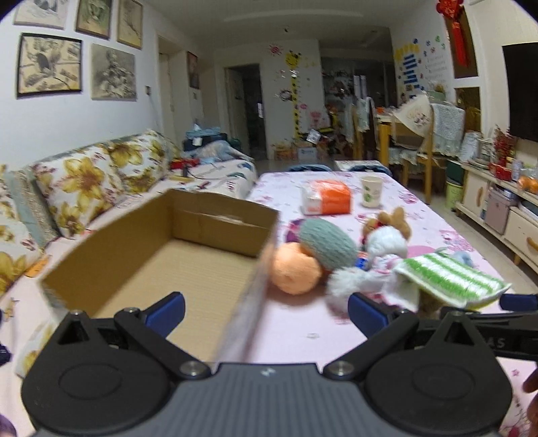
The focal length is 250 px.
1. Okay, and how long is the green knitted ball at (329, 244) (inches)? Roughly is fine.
3 inches
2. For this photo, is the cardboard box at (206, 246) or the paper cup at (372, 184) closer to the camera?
The cardboard box
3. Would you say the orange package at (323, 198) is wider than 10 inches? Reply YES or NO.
NO
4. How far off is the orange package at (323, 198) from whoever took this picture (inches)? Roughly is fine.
22 inches
